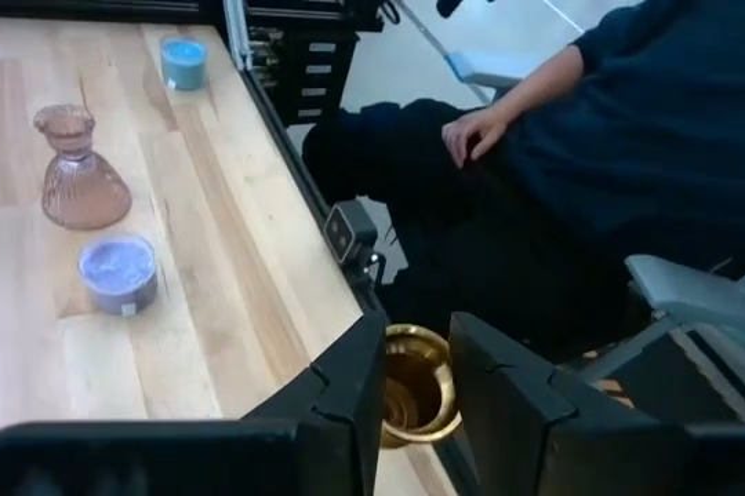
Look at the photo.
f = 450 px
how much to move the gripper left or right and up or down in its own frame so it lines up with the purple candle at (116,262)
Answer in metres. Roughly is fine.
Move 0.20 metres left and 0.06 metres down.
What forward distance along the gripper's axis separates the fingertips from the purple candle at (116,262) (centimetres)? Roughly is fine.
21 centimetres forward.
